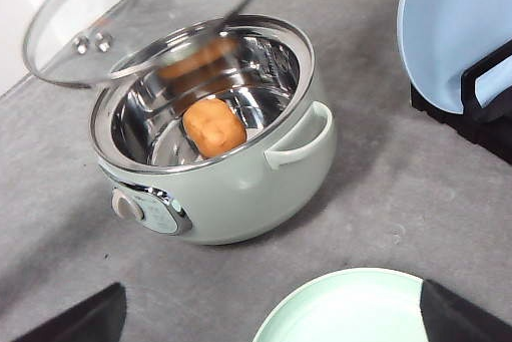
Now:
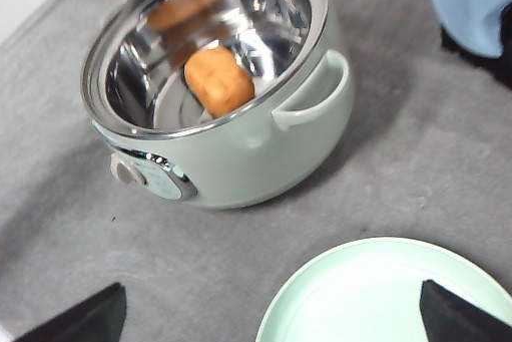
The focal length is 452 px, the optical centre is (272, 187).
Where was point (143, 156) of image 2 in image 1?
[145, 190]
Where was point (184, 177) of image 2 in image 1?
[182, 211]
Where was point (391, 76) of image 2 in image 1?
[368, 130]
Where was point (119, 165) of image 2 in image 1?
[121, 200]
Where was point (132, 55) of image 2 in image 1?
[138, 101]
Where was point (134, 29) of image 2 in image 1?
[142, 78]
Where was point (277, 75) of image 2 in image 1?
[266, 125]
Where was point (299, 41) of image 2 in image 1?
[287, 97]
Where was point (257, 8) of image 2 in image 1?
[251, 68]
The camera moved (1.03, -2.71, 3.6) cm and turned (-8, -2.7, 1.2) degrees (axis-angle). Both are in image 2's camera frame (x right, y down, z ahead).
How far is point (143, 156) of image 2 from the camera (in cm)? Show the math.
Match in image 1: (145, 190)
Lens distortion: small
Without the rotation = (145, 190) rotated by (8, 2.7, -1.2) degrees = (166, 129)
Parallax in y = 129 - 156 = -27 px
Pixels from centre = 129 - 187 = -58 px
Depth = (focal length × move down - pixels from centre × move ahead) / parallax = (452 × (-2.71) - (-58) × 3.6) / (-27) = (-1224.92 - (-208.8)) / (-27) = -1016.12 / (-27) = 37.6 cm
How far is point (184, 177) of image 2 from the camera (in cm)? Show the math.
Match in image 1: (182, 211)
Lens distortion: small
Without the rotation = (182, 211) rotated by (8, 2.7, -1.2) degrees = (204, 149)
Parallax in y = 149 - 177 = -28 px
Pixels from centre = 149 - 187 = -38 px
Depth = (focal length × move down - pixels from centre × move ahead) / parallax = (452 × (-2.71) - (-38) × 3.6) / (-28) = (-1224.92 - (-136.8)) / (-28) = -1088.12 / (-28) = 38.9 cm
